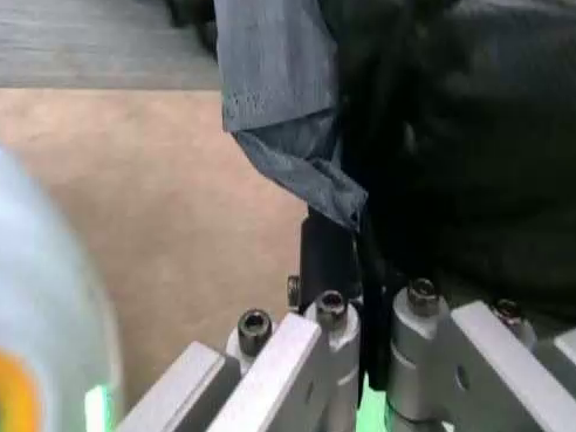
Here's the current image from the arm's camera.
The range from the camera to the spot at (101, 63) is 764 mm.
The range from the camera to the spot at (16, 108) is 656 mm.
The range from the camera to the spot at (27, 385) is 195 mm.
